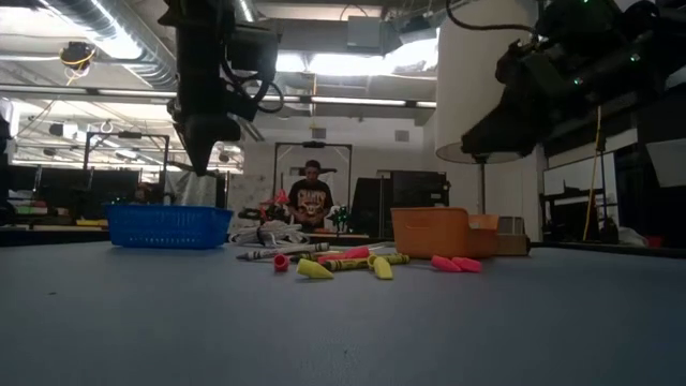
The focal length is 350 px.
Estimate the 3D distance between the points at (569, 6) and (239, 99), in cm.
43.0
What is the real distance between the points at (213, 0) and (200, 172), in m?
0.236
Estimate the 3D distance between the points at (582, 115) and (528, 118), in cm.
9.6
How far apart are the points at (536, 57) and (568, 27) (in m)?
0.108
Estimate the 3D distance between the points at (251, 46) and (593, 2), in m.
0.411
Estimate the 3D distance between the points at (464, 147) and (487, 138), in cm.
4.6
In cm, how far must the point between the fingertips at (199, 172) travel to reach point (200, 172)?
0.8
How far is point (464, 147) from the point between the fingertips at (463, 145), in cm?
1.5
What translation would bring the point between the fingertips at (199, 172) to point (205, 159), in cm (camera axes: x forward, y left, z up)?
-1.6, -1.5, 1.8
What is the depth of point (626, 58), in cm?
38.1
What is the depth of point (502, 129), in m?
0.402
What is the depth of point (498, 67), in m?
0.450
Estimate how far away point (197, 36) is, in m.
0.447
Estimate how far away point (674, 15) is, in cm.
36.2
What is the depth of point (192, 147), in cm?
49.9
